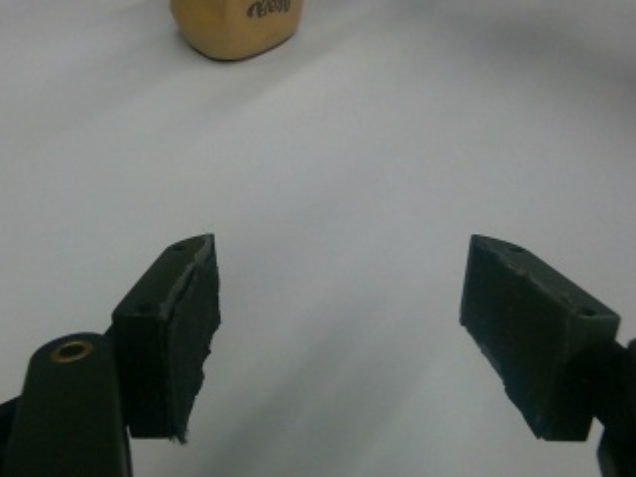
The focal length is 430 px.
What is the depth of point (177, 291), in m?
0.077
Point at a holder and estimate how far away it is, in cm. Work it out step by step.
Location: (237, 24)
Edges: (179, 30), (295, 30)
Span in pixels = 295 - 179 = 116 px
True span: about 7.5 cm
Distance from the camera = focal length * true span / span in pixels = 430 * 7.5 / 116 = 27.8 cm
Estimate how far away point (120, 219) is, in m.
0.212
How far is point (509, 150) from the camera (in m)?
0.258
